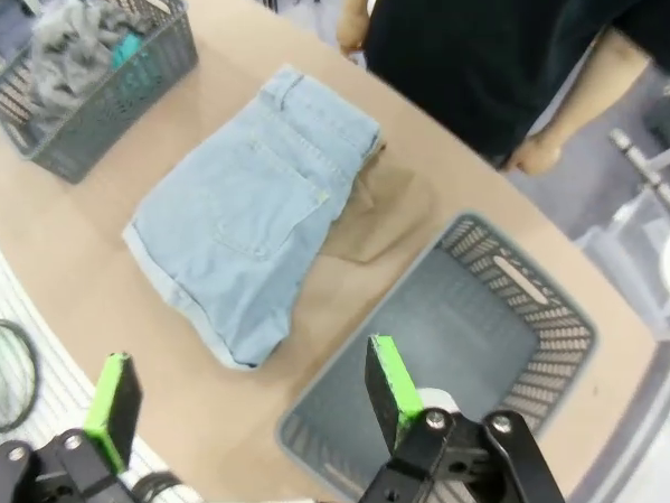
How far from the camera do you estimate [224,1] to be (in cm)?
54.8

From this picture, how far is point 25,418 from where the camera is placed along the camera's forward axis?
0.538m

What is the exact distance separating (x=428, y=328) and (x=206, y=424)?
0.965 ft

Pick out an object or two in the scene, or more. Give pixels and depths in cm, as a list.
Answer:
- shorts (246, 212): 42.8 cm

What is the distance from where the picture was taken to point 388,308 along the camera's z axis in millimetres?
479

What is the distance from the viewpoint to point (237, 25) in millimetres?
538

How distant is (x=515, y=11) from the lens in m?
0.356

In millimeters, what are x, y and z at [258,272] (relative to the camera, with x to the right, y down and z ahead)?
(-83, 23, 435)

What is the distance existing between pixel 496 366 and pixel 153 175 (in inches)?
19.69

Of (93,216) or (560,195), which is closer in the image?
(93,216)

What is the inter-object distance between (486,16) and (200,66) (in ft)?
1.290

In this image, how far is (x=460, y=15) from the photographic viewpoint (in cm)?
41.1

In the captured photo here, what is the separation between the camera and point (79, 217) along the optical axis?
1.663 ft

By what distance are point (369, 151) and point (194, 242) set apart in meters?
0.214

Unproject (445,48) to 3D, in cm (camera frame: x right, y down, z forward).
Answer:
(14.5, -26.6, 47.4)

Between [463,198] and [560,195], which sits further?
[560,195]

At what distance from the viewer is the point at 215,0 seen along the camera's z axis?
0.549 meters
